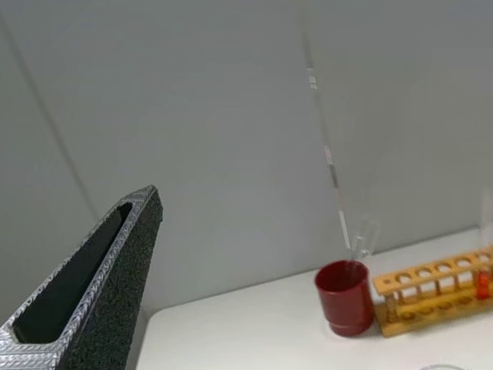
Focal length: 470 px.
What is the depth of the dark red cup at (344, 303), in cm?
69.6
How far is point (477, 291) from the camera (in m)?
0.684
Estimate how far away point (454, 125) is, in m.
0.773
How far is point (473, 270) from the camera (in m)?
0.643
